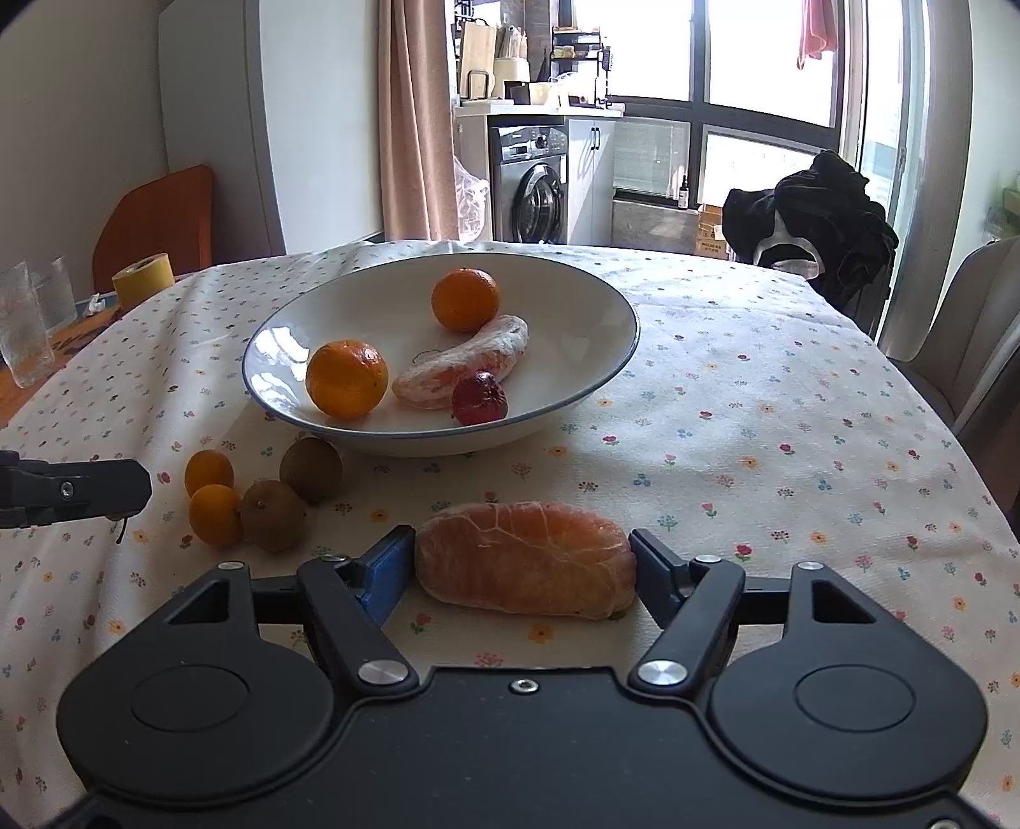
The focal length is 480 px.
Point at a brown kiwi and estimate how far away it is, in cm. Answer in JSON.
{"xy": [271, 507], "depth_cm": 15.7}
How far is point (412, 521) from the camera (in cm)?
17.9
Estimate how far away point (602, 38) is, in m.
2.014
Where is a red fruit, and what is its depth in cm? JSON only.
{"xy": [479, 401], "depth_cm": 20.3}
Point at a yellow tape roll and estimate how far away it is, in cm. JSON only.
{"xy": [146, 277], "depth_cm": 40.2}
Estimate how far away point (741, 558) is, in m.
0.161
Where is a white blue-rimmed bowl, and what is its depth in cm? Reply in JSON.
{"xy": [582, 326], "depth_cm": 26.5}
